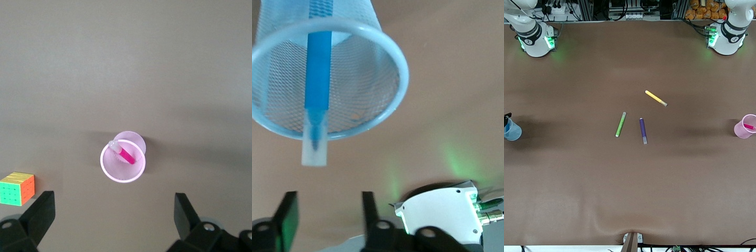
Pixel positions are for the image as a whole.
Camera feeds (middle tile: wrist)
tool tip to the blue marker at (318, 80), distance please 0.080 meters
